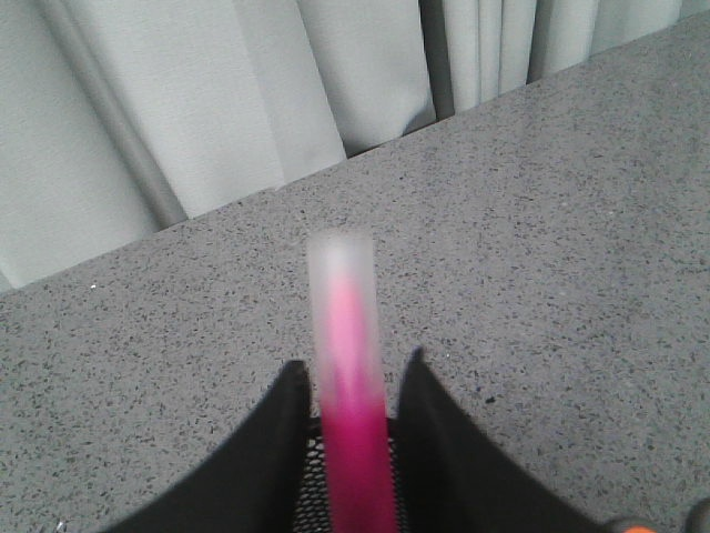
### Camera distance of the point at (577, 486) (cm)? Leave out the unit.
22.1

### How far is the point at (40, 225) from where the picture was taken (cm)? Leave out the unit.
33.0

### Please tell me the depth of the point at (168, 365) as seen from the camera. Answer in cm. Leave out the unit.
28.8

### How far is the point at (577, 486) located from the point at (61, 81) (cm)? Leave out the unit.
32.4

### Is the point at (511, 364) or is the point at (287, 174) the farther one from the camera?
point at (287, 174)

